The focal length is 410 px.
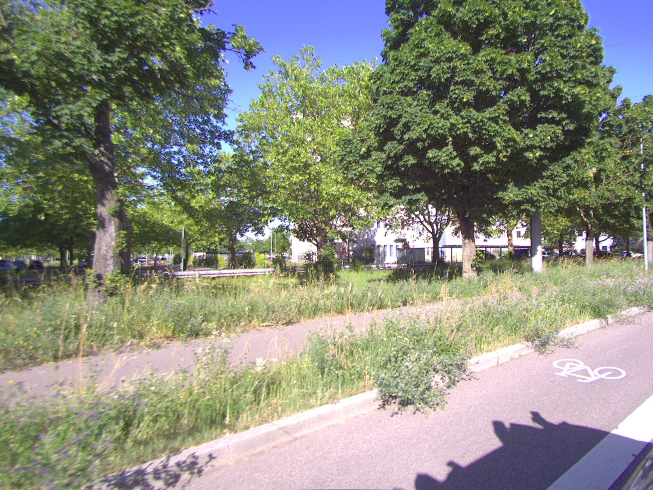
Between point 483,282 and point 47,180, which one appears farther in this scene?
point 47,180

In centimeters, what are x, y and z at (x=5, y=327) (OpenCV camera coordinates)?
(-436, 108, 577)

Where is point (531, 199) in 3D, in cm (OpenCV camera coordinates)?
(619, -131, 1191)

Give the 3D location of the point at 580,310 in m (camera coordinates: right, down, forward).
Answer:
(4.89, 1.20, 7.59)

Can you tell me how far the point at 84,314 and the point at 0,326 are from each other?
1197 mm

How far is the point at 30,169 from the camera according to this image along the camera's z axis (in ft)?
52.5

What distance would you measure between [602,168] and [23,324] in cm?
2260

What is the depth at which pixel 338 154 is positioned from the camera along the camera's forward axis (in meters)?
14.1

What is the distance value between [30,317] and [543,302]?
816 cm

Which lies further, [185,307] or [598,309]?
[598,309]

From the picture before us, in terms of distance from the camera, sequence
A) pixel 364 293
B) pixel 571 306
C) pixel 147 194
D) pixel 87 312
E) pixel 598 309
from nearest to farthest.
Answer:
pixel 87 312 < pixel 571 306 < pixel 598 309 < pixel 364 293 < pixel 147 194

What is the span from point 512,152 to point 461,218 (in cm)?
335

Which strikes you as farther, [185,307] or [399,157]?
[399,157]

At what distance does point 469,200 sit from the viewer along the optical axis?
14455 millimetres

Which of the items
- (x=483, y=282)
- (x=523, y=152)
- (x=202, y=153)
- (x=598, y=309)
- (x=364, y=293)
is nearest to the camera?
(x=598, y=309)

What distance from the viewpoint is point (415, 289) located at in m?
10.8

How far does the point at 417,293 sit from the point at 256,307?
4.74 m

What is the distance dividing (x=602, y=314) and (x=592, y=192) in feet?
46.0

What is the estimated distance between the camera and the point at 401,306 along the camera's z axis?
9922mm

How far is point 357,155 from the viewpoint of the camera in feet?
45.5

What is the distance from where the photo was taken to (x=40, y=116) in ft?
22.0

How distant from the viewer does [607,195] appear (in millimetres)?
20439

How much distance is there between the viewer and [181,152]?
2013 centimetres
